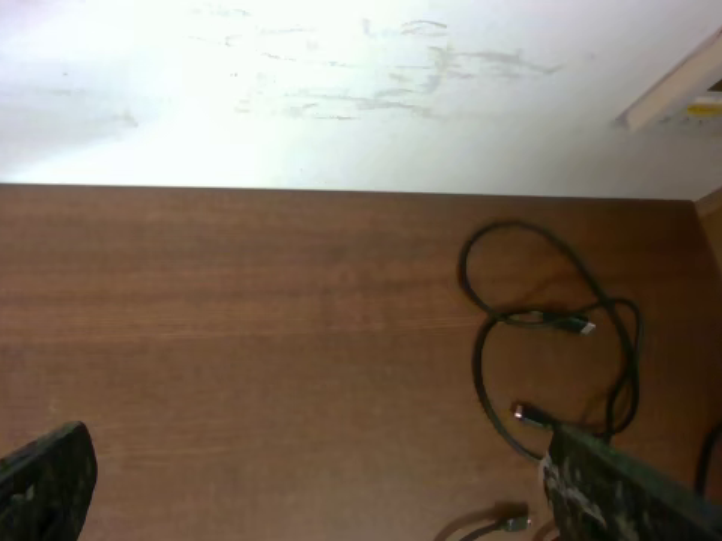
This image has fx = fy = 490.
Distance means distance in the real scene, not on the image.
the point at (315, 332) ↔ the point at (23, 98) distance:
29.3 cm
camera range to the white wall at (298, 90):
36.1 cm
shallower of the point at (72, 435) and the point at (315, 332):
the point at (72, 435)
